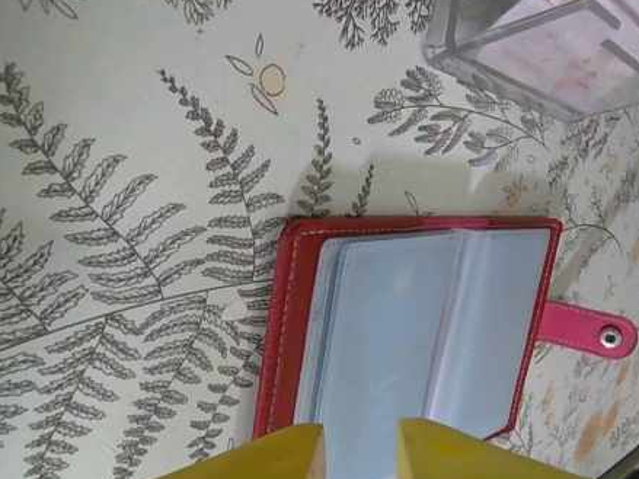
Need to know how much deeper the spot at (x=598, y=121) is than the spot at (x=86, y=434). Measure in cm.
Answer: 13.2
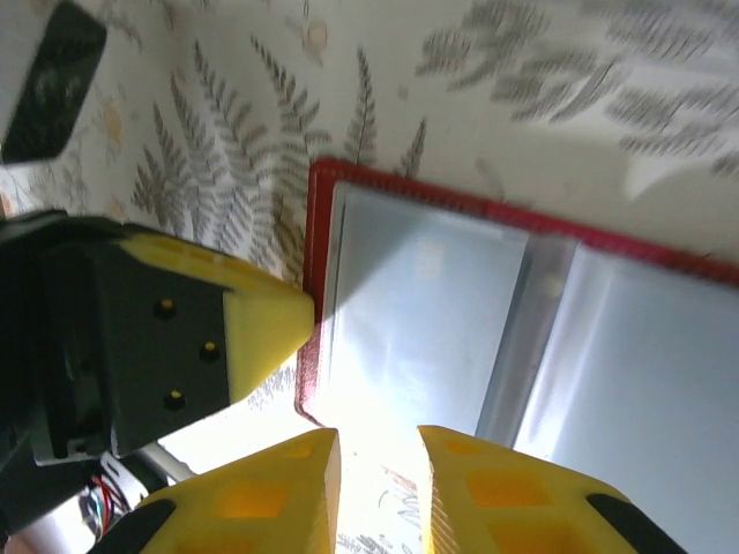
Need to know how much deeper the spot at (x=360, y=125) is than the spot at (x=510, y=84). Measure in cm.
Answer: 2.6
